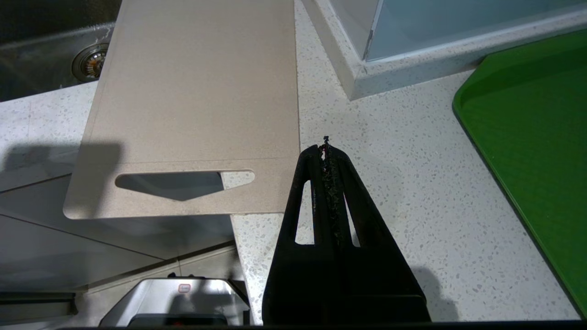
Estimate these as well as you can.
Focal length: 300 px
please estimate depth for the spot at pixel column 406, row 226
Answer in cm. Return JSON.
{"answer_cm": 29.0}
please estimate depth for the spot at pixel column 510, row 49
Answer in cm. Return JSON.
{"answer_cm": 34.5}
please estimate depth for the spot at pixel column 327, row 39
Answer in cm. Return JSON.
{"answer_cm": 37.2}
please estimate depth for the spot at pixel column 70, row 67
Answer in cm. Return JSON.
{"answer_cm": 70.8}
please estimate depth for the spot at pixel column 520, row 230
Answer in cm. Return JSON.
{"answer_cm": 28.3}
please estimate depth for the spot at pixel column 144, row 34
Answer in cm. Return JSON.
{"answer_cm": 40.7}
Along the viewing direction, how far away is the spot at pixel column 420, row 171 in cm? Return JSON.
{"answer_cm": 31.5}
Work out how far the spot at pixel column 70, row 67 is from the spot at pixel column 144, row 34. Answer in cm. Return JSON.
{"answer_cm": 45.3}
